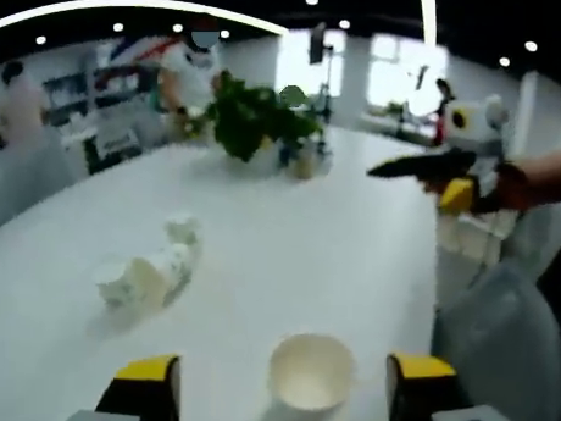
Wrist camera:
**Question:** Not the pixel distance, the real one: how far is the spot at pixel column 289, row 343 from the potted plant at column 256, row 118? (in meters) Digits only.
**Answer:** 0.611

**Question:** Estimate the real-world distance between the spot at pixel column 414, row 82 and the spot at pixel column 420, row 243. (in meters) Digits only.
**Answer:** 2.835

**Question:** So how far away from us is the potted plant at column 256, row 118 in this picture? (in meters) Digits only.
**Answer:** 0.684

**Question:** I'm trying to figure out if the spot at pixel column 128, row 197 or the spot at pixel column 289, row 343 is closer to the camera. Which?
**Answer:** spot at pixel column 289, row 343

